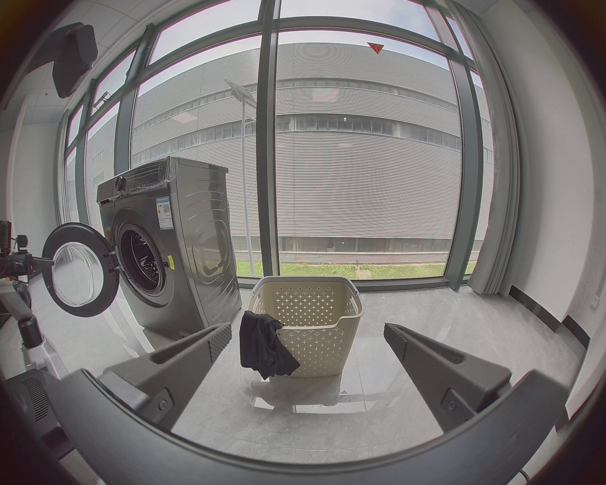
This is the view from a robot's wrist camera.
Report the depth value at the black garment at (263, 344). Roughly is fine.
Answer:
411 mm
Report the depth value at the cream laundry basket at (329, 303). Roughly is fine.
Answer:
702 mm
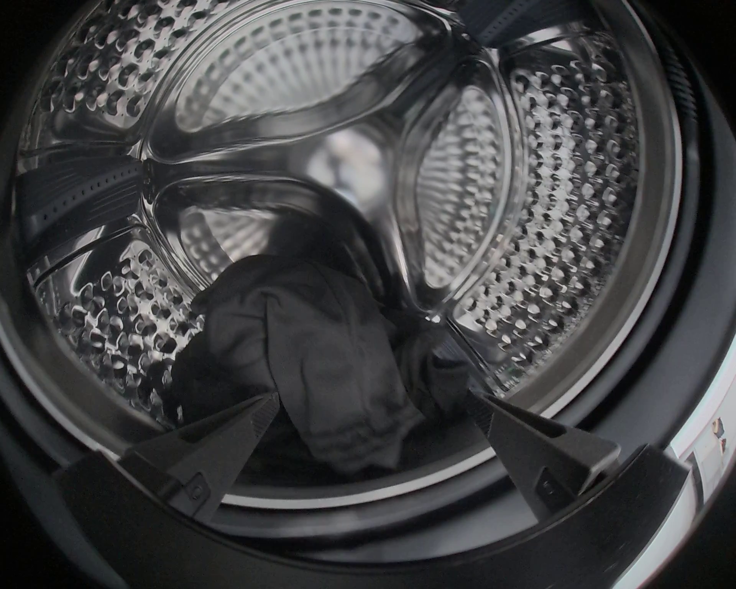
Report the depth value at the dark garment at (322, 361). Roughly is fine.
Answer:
112 mm
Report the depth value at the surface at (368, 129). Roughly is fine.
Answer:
161 mm
